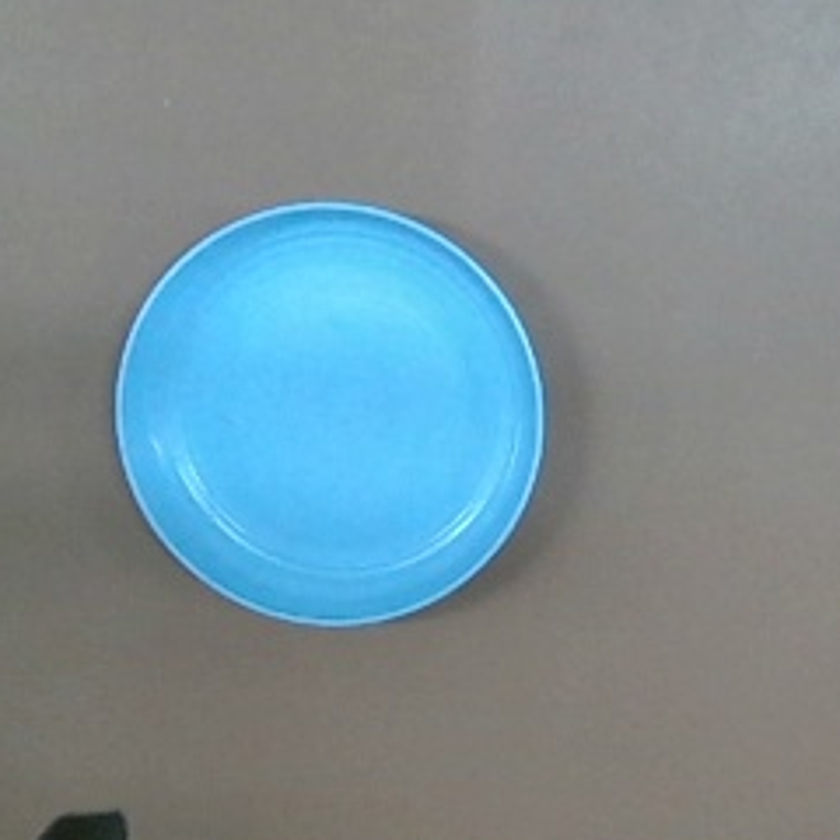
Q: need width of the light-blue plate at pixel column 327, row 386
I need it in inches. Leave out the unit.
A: 7.8
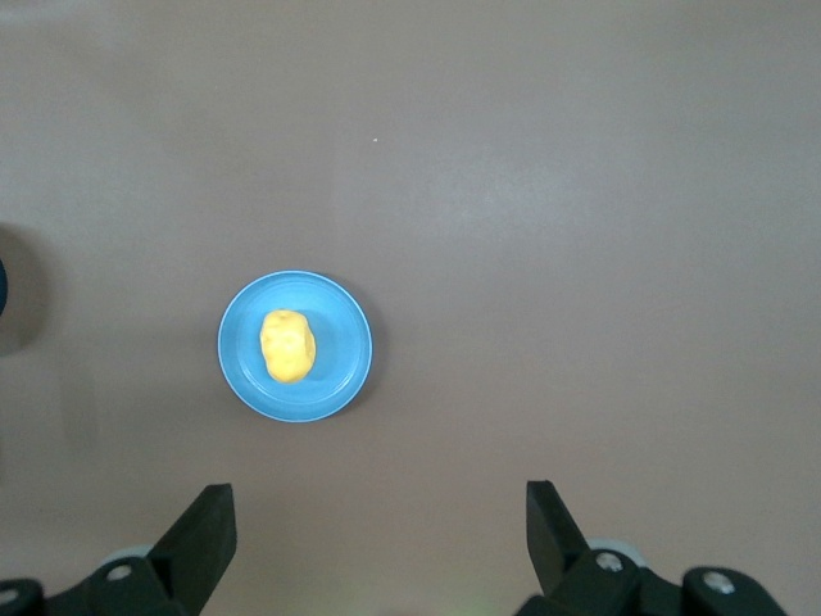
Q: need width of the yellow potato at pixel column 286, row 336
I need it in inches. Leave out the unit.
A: 2.5
